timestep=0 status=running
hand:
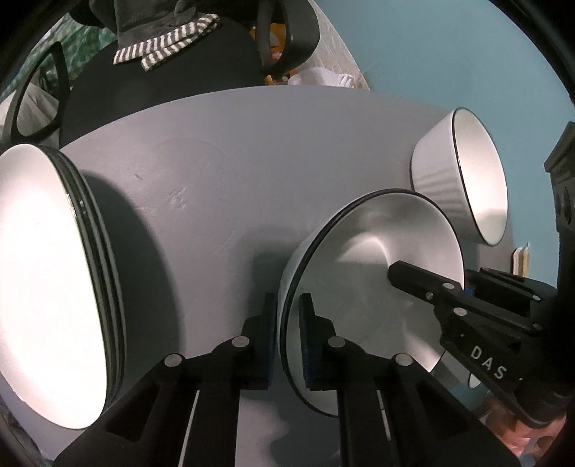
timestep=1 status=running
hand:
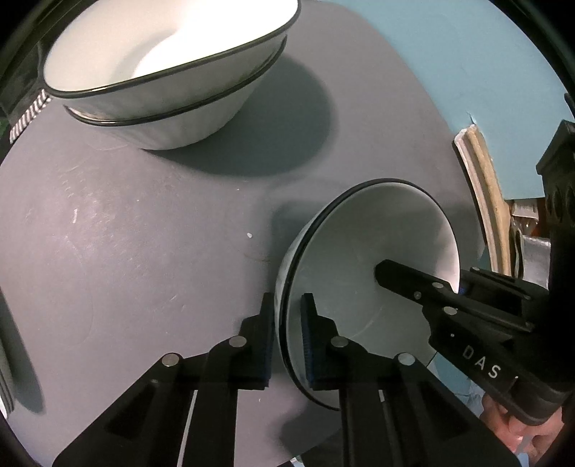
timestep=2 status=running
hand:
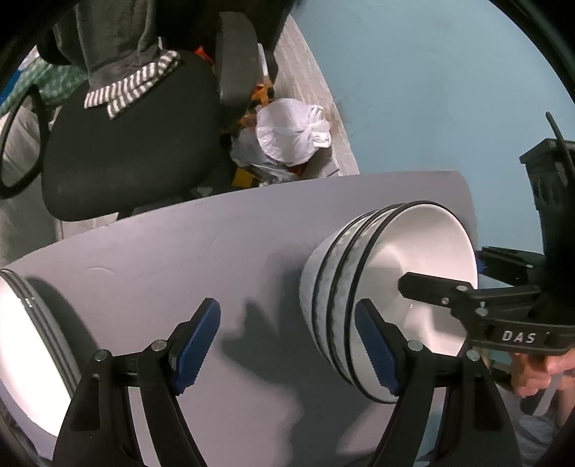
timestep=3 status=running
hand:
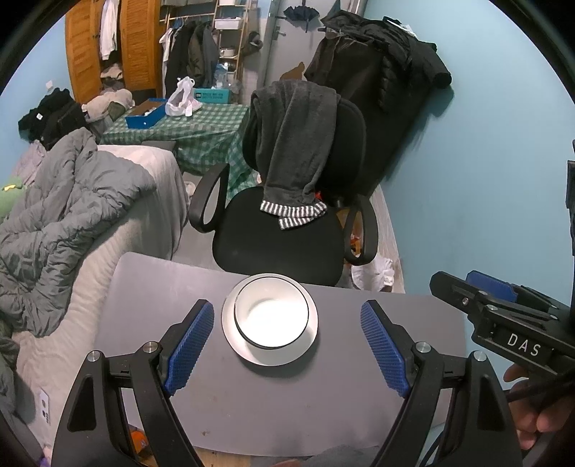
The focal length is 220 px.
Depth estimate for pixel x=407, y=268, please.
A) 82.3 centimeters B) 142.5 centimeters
A)
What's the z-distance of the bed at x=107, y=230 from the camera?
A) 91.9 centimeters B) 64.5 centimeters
B)
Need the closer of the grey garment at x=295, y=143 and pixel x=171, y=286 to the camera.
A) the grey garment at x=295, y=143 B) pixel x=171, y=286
B)
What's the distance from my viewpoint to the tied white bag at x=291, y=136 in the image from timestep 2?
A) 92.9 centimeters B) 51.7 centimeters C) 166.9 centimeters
B)
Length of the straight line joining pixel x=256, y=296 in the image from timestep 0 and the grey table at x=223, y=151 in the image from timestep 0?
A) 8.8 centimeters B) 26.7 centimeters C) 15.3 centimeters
A)
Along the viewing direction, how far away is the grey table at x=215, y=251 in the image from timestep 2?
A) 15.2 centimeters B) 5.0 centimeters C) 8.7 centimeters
A)
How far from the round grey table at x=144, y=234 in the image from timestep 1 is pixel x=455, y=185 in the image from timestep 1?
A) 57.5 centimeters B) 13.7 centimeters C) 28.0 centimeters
C)
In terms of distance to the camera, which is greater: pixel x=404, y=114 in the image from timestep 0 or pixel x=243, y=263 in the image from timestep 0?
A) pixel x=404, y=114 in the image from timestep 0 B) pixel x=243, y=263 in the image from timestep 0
A)
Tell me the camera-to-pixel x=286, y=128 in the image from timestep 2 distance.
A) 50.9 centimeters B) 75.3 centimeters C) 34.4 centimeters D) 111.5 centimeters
A)
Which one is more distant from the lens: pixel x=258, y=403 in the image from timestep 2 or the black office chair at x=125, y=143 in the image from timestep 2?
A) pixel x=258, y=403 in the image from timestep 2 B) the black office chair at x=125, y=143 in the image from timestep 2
B)
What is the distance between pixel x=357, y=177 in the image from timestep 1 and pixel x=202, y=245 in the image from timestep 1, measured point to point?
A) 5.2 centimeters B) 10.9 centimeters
B)
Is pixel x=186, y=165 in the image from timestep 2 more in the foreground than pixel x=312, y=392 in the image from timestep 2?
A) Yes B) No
B)
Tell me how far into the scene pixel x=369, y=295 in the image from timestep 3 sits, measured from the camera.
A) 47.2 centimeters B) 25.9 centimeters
A)
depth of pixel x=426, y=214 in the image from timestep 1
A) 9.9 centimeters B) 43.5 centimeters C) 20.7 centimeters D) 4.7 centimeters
A)
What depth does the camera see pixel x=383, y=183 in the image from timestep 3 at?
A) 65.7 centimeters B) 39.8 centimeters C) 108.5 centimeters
C)
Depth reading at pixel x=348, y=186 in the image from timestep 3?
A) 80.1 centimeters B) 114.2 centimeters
A)
